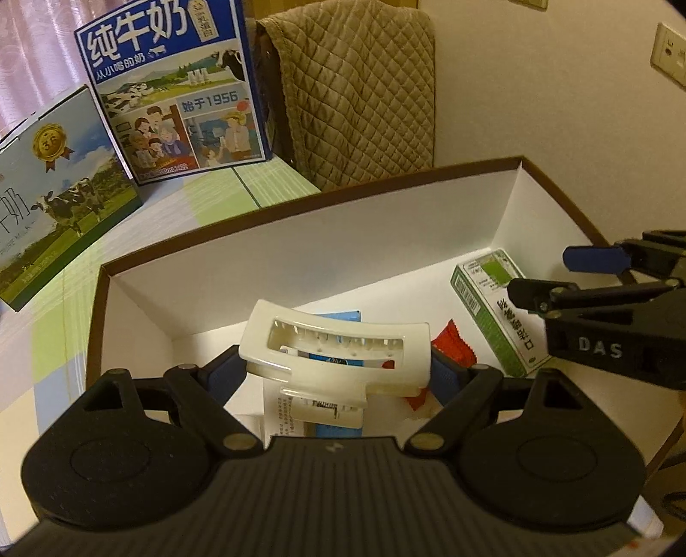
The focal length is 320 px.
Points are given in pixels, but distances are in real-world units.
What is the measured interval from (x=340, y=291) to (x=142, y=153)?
0.355 m

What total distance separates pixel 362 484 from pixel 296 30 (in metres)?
0.545

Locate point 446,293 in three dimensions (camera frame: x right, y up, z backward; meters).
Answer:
(0.104, -0.019, -0.287)

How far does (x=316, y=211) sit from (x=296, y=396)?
0.121m

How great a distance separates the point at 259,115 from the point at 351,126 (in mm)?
256

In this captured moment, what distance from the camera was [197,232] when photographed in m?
0.194

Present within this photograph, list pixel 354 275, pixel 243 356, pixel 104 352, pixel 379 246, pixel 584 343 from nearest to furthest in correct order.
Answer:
pixel 584 343 < pixel 243 356 < pixel 104 352 < pixel 379 246 < pixel 354 275

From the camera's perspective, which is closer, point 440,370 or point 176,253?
point 440,370

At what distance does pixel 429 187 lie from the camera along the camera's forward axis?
8.72 inches

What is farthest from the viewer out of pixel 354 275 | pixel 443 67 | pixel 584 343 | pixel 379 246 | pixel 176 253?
pixel 443 67

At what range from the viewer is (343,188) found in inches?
8.04

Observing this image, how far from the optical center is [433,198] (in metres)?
0.231

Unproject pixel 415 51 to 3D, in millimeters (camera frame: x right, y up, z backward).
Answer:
(172, 475, -550)

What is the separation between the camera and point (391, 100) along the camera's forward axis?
1.971 feet

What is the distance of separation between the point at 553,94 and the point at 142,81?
2.238 ft

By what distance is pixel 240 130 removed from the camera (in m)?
0.384

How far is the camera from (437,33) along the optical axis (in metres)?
0.550

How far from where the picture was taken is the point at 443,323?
270 millimetres

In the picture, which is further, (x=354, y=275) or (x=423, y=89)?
(x=423, y=89)

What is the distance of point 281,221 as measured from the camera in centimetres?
20.5

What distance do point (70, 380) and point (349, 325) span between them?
323 millimetres

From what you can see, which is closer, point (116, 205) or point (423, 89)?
point (116, 205)

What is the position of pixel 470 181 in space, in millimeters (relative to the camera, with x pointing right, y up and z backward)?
(106, 72, -227)
